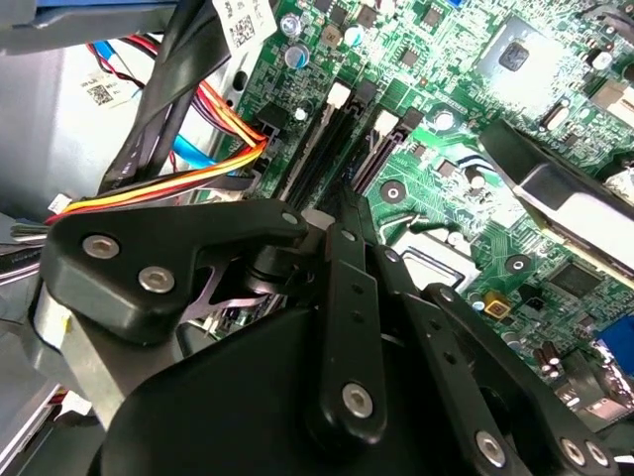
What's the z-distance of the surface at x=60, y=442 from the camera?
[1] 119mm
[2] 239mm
[2] 239mm
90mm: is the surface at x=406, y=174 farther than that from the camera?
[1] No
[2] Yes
[2] Yes
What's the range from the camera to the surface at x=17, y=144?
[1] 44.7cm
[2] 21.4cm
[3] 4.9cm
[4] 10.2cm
[2] 21.4cm
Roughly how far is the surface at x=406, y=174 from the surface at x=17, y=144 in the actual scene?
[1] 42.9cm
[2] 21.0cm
[2] 21.0cm
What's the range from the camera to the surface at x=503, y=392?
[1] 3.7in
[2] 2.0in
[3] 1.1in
[1] 3.7in
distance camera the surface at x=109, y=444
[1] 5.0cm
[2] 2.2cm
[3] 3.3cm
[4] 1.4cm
[1] 5.0cm
